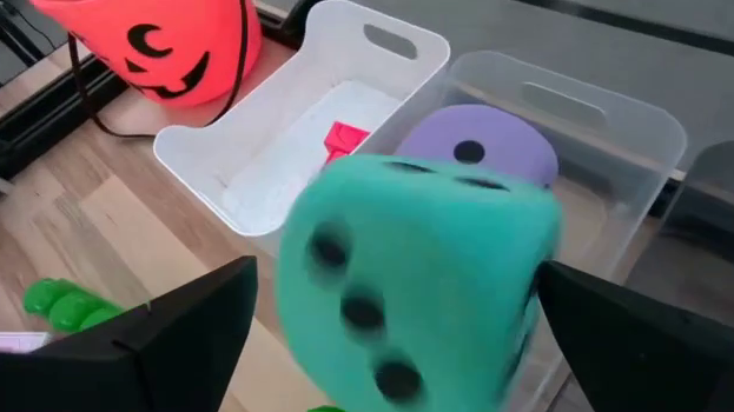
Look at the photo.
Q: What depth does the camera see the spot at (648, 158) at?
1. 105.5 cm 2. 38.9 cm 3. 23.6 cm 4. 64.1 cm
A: 3.
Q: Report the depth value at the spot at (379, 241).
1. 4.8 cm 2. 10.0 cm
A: 2.
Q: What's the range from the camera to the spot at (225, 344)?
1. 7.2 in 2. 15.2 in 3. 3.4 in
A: 3.
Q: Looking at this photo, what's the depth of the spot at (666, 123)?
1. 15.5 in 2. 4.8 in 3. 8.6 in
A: 3.
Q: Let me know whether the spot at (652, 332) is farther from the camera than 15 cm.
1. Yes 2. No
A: 2.
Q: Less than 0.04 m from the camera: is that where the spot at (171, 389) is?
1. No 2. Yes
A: 1.
